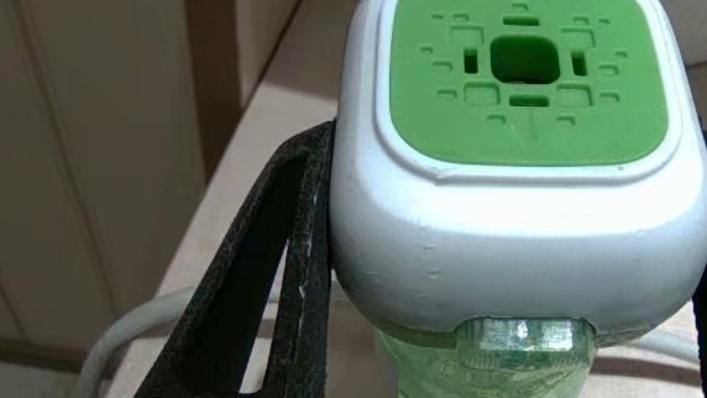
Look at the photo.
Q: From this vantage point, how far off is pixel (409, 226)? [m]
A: Maybe 0.080 m.
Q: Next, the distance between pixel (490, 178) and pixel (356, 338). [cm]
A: Roughly 16.2 cm in a straight line.
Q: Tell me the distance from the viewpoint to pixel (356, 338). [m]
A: I'd say 0.235 m.
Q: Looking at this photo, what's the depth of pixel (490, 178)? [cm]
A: Close to 7.9 cm.
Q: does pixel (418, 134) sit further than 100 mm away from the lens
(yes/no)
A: No
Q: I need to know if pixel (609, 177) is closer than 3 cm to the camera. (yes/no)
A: No
